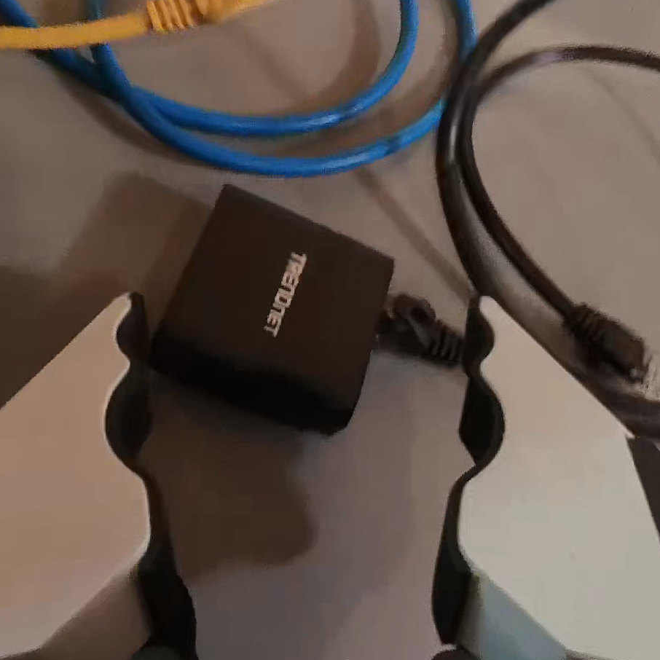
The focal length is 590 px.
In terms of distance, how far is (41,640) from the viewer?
2.37 inches

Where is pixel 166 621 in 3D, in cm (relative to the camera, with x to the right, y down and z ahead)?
(-3.7, 6.5, 12.7)

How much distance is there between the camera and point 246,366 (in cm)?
13.8

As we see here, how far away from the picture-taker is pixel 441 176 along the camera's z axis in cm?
20.7

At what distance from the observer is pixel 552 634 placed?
6.3cm

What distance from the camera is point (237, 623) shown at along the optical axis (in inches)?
5.26

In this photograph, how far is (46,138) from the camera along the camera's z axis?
164 mm

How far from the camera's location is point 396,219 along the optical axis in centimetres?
19.7

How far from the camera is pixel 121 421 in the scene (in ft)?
0.318

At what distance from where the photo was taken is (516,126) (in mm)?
235
